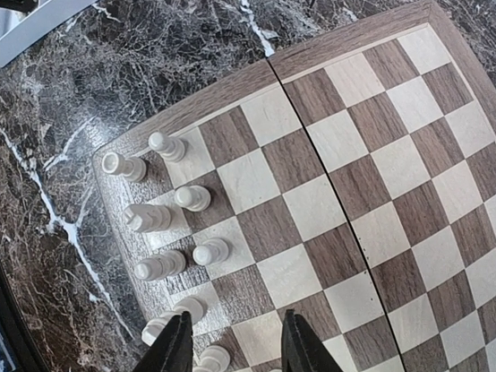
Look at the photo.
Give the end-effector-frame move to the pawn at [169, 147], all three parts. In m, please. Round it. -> 0.04 meters left, 0.02 meters up, 0.10 meters forward.
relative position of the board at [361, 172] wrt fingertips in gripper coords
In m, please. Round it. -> 0.07 meters right, 0.01 meters up, 0.09 meters forward.
